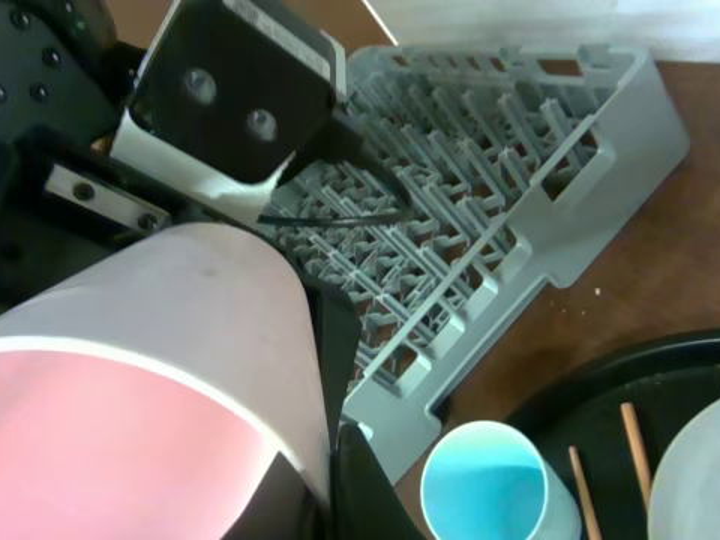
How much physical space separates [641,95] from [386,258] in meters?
0.280

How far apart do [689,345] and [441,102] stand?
36.8cm

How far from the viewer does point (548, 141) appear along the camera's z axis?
503 mm

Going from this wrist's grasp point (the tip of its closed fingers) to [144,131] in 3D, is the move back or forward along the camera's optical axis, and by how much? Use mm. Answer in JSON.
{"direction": "forward", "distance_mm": 36}

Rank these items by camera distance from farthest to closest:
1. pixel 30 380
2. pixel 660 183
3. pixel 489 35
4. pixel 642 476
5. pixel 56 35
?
pixel 489 35 > pixel 660 183 > pixel 642 476 > pixel 56 35 > pixel 30 380

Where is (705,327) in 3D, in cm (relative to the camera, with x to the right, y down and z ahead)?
(23.0, 3.9, 34.0)

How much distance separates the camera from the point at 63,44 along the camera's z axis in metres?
0.160

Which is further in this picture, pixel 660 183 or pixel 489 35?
pixel 489 35

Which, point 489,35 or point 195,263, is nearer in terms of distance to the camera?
point 195,263

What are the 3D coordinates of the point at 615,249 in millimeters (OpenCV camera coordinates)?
(209, -17, 413)

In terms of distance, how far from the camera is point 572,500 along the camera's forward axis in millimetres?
312

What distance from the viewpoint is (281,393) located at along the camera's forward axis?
2.85 inches

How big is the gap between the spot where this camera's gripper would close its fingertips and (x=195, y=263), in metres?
0.045

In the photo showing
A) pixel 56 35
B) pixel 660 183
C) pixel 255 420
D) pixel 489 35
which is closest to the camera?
pixel 255 420

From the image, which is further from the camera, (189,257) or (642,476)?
(642,476)

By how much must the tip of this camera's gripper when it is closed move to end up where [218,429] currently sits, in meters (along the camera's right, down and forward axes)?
(-0.027, 0.003, 0.019)

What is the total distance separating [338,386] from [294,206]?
61.4cm

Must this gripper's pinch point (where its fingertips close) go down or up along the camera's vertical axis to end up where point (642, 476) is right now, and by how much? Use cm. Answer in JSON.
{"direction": "down", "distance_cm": 9.1}

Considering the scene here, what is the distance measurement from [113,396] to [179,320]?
50 millimetres

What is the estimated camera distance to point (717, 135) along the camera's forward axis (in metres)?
0.413

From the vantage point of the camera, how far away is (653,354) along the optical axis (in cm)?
33.2

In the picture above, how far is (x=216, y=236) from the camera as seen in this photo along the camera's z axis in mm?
124

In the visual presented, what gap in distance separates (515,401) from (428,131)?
0.401 meters

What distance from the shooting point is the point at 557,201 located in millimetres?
383

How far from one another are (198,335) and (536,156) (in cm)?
49.0

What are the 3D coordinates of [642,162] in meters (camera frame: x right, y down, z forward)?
(0.225, -0.086, 0.403)

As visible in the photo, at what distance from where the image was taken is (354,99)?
769 mm
